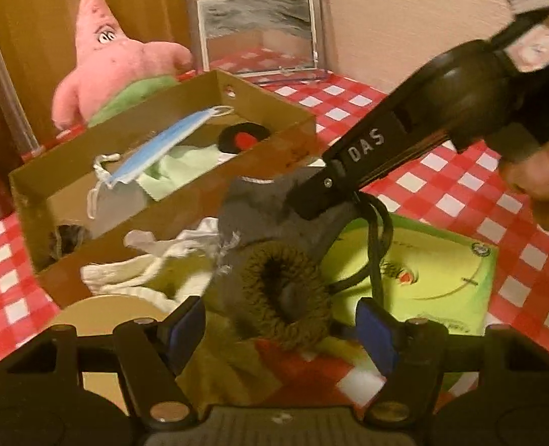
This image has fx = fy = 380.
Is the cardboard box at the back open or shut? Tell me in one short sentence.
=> The cardboard box is open at the top.
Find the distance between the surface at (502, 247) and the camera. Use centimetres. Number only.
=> 33.4
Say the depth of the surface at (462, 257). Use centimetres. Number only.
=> 23.2
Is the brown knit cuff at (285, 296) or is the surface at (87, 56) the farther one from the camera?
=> surface at (87, 56)
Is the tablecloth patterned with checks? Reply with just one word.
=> Yes
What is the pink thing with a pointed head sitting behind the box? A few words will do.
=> A Patrick Star plush toy
